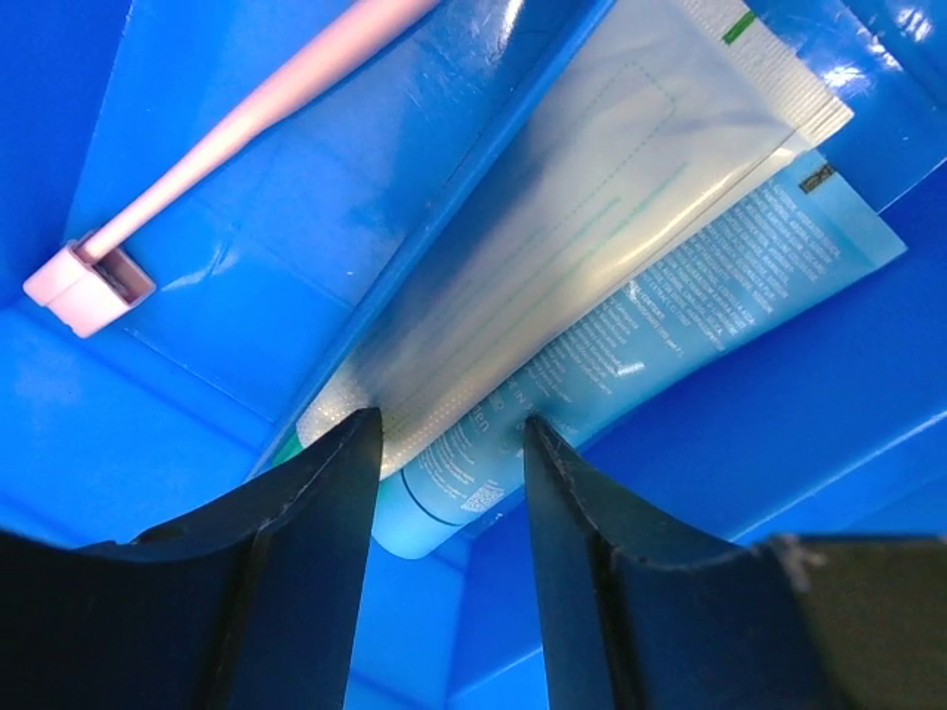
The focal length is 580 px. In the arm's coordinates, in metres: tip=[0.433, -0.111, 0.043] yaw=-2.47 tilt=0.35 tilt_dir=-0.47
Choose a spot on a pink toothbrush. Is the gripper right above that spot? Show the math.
Pink toothbrush: pixel (237, 126)
Where the gripper would land: (450, 428)
Error right in the picture ≈ -0.049 m
Error up in the picture ≈ 0.070 m
Picture right, in the arm's axes = (cos(yaw), sin(yaw)) = (cos(-2.47), sin(-2.47)) = (-0.783, -0.622)
Picture up, in the arm's axes = (-sin(yaw), cos(yaw)) = (0.622, -0.783)
Move = error right × picture right + error up × picture up = -0.049 × (-0.783, -0.622) + 0.070 × (0.622, -0.783) = (0.082, -0.024) m
Target = tip + move = (0.433, -0.111) + (0.082, -0.024) = (0.515, -0.135) m
Distance to move = √(0.082² + (-0.024)²) = 0.085 m
Lined up (within 0.02 m)? 0.085 ≥ 0.02, so no
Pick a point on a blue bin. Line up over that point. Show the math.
Blue bin: pixel (133, 429)
Where the gripper would land: (450, 428)
Error right in the picture ≈ -0.090 m
Error up in the picture ≈ -0.009 m
Picture right, in the arm's axes = (cos(yaw), sin(yaw)) = (cos(-2.47), sin(-2.47)) = (-0.783, -0.622)
Picture up, in the arm's axes = (-sin(yaw), cos(yaw)) = (0.622, -0.783)
Move = error right × picture right + error up × picture up = -0.090 × (-0.783, -0.622) + (-0.009) × (0.622, -0.783) = (0.065, 0.063) m
Target = tip + move = (0.433, -0.111) + (0.065, 0.063) = (0.498, -0.048) m
Distance to move = √(0.065² + 0.063²) = 0.091 m
Lined up before moving (within 0.02 m)? 0.091 ≥ 0.02, so no
